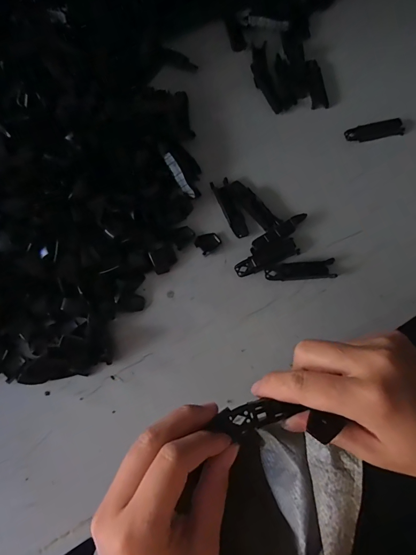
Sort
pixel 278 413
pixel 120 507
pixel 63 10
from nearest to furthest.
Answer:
pixel 120 507
pixel 278 413
pixel 63 10

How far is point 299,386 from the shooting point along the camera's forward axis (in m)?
0.197

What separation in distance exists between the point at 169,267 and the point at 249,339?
0.330 ft

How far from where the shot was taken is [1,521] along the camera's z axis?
0.267 metres

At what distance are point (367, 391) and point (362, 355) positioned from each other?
23 mm

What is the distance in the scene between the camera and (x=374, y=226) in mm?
358

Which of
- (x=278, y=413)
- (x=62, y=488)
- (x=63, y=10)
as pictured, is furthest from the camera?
(x=63, y=10)

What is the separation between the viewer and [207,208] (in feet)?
1.137

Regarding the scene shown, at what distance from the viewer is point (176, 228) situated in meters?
0.334

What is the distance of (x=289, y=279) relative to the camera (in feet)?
1.052

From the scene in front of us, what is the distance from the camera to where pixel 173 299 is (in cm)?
32.1

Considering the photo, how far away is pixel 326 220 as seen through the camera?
34.9 cm

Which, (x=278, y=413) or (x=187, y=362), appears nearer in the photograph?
(x=278, y=413)

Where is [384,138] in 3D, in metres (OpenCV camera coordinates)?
(0.190, -0.150, 0.368)

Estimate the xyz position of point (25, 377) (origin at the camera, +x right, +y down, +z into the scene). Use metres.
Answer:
(-0.150, 0.082, 0.282)

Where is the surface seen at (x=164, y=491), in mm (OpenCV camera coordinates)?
(-21, 103, 165)

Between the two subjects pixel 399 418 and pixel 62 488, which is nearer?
pixel 399 418

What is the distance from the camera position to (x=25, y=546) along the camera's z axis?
0.262 m

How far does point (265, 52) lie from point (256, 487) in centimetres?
52.5

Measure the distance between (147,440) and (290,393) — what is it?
3.33 inches

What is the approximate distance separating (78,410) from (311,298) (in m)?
0.226

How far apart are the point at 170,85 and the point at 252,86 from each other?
0.094 meters

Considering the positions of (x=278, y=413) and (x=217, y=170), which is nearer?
(x=278, y=413)
